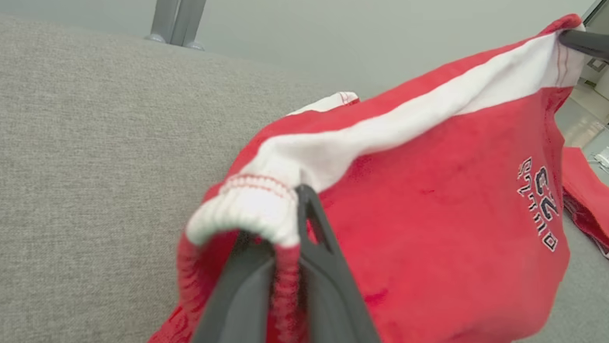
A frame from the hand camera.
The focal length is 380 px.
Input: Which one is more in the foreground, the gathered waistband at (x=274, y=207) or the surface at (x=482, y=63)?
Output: Looking at the gathered waistband at (x=274, y=207) and the surface at (x=482, y=63), what sits nearer the lens is the gathered waistband at (x=274, y=207).
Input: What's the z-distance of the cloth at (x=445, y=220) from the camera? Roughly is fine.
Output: The distance from the camera to the cloth at (x=445, y=220) is 18 cm.
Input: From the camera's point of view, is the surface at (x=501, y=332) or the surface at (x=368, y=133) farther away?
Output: Between the surface at (x=368, y=133) and the surface at (x=501, y=332), the one lying at greater depth is the surface at (x=501, y=332).
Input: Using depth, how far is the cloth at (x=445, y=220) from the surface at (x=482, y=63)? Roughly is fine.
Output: The distance from the cloth at (x=445, y=220) to the surface at (x=482, y=63) is 9 cm.
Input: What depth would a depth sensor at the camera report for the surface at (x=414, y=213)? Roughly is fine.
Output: The surface at (x=414, y=213) appears at a camera distance of 17 cm.
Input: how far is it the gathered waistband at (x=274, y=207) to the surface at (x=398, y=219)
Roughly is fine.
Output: The 3D distance between the gathered waistband at (x=274, y=207) and the surface at (x=398, y=219) comes to 10 cm.
